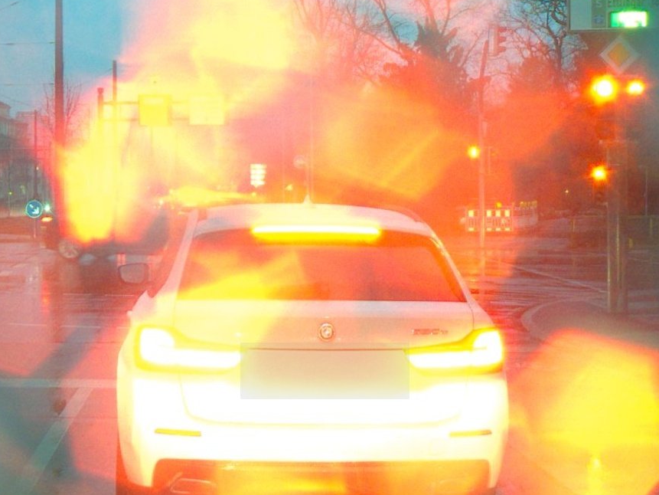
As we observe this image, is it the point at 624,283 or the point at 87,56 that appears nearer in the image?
the point at 624,283

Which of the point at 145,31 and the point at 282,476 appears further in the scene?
the point at 145,31

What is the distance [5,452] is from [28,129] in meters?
40.7

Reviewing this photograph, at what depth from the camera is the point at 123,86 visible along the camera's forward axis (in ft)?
226

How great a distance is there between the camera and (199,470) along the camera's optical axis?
512 cm

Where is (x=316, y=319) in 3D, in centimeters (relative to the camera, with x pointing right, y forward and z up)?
(-6, 520, -29)

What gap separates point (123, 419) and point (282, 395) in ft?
2.19

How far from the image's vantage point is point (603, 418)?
5.24m

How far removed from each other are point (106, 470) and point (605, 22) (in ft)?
44.4

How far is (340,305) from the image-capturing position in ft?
17.2

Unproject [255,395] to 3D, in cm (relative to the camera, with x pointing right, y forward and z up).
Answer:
(-31, 518, -59)

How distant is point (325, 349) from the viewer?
17.2 ft

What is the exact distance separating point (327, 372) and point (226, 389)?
1.39 feet

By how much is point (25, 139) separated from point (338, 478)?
45.4 metres

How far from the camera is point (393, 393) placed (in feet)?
17.1

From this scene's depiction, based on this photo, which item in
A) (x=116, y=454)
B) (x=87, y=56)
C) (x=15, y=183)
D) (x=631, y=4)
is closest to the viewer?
(x=116, y=454)

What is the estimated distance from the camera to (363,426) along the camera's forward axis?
17.1 ft

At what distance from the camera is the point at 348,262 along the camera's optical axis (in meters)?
5.24

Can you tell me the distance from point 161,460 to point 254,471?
1.28 feet

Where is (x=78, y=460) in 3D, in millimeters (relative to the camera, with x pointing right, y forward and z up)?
(-1053, 5162, -853)

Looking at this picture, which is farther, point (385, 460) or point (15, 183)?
point (15, 183)

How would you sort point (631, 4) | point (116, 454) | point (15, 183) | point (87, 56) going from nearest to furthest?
1. point (116, 454)
2. point (631, 4)
3. point (15, 183)
4. point (87, 56)

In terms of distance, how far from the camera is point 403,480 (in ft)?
17.2
